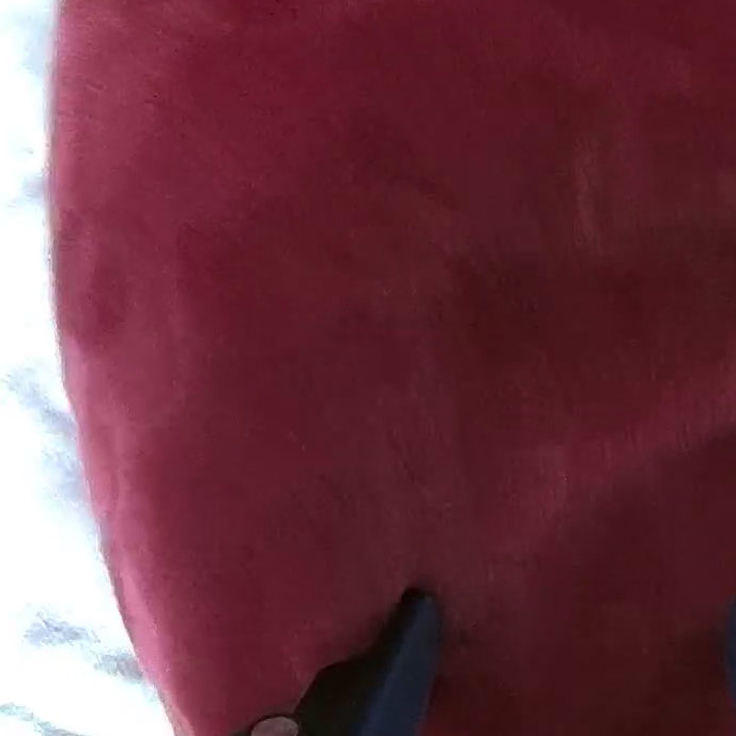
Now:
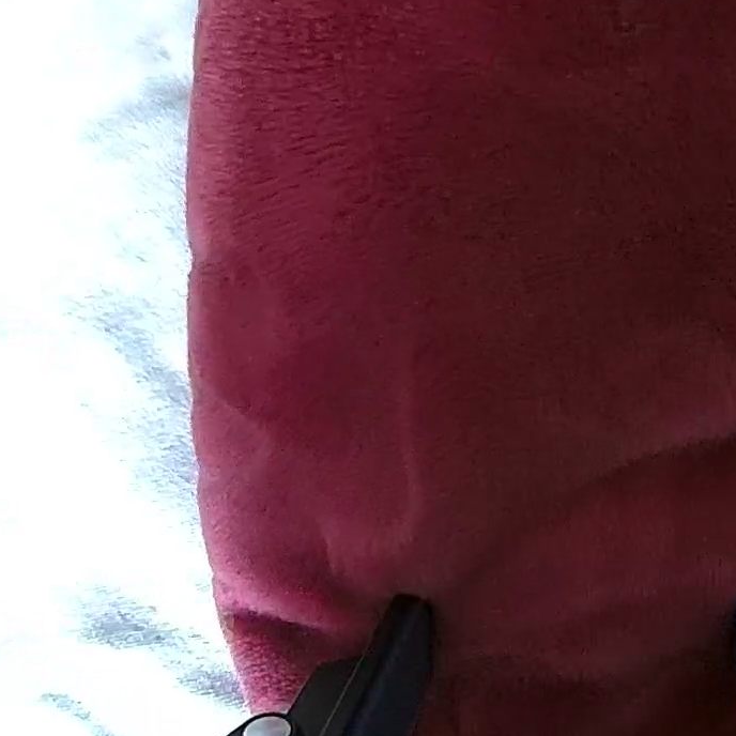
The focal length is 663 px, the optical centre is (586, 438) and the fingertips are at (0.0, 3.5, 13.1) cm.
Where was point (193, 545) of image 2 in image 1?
[93, 551]
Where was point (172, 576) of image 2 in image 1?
[80, 580]
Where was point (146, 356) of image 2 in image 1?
[40, 403]
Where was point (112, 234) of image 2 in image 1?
[12, 311]
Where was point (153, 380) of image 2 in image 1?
[47, 420]
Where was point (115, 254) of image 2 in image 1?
[15, 326]
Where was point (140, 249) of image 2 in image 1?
[30, 318]
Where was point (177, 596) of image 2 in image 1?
[83, 598]
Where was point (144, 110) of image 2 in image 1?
[20, 202]
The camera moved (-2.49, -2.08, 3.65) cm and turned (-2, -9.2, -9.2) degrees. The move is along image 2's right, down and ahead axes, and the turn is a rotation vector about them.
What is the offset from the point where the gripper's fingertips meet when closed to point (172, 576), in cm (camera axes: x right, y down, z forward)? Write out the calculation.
In image 1: (80, 580)
Lens distortion: too large to triangulate
Depth ≈ 13.7 cm
Right of the camera ≈ -10.2 cm
Down from the camera ≈ 3.4 cm
Offset = (right, down, depth) − fingertips = (-10.2, 3.4, 13.7) − (0.0, 3.5, 13.1) = (-10.2, -0.1, 0.6) cm
Is that point where the fingertips would close? no
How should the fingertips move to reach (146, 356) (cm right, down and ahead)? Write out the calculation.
In image 1: (40, 403)
Lens distortion: too large to triangulate
Depth ≈ 14.7 cm
Right of the camera ≈ -11.7 cm
Down from the camera ≈ -2.2 cm
Offset = (right, down, depth) − fingertips = (-11.7, -2.2, 14.7) − (0.0, 3.5, 13.1) = (-11.7, -5.7, 1.6) cm
Is that point where the fingertips would close? no
